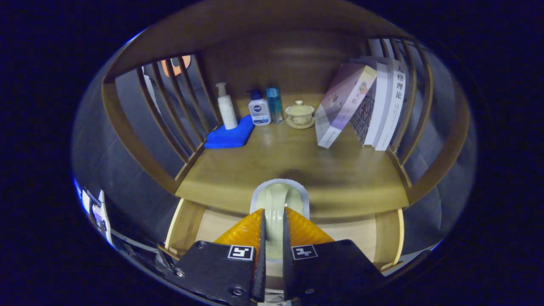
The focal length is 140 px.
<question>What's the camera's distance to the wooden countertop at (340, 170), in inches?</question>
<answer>10.1 in</answer>
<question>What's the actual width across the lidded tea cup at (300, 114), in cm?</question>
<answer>7.3 cm</answer>
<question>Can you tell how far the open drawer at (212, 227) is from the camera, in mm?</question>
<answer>302 mm</answer>
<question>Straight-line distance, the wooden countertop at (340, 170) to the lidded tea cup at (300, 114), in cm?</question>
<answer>19.2 cm</answer>
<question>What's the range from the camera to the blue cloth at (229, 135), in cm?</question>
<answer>37.4 cm</answer>
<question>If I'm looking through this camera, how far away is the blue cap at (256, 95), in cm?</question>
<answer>36.0 cm</answer>
